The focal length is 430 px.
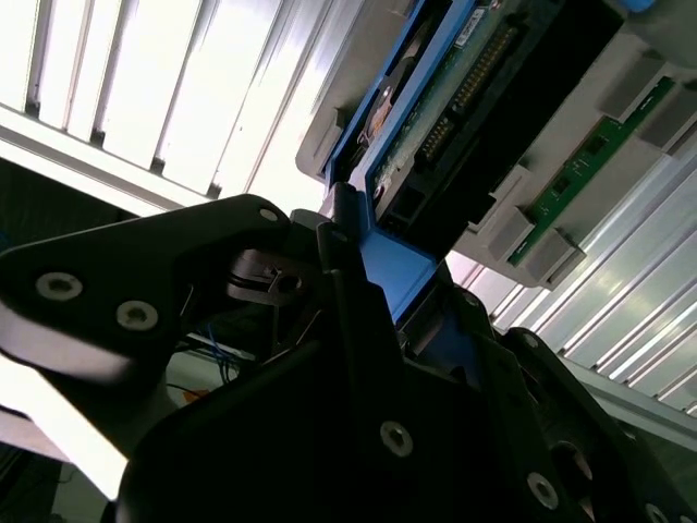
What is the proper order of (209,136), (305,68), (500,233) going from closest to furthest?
1. (305,68)
2. (209,136)
3. (500,233)

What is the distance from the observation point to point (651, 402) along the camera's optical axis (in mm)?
407

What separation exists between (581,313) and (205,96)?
0.326 meters

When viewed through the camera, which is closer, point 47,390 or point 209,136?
point 47,390

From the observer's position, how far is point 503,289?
13.32 inches

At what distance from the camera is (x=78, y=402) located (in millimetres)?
63

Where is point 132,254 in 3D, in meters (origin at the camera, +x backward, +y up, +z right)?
(-0.078, 0.001, -0.039)

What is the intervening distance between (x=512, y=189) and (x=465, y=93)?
0.184m

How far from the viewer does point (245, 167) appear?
287 millimetres

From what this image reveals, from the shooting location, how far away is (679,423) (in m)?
0.423

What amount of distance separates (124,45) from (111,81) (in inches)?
0.93

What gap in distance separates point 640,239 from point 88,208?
1.291m

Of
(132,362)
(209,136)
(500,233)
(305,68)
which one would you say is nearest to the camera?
(132,362)

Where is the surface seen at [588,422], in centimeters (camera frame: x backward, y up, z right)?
(-10.0, -3.8, 5.7)

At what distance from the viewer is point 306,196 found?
0.298 meters

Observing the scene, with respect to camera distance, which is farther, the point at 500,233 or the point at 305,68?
the point at 500,233

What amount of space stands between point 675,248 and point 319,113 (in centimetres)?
28.1

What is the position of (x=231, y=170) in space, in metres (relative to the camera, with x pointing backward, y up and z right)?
(-0.289, 0.060, -0.078)

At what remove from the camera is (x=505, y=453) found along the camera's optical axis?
7.1 centimetres

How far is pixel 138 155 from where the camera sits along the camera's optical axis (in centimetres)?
28.3

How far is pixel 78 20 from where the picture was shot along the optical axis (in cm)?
24.2

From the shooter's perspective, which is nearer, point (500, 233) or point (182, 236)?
point (182, 236)

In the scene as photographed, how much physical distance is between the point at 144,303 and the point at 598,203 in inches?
12.08
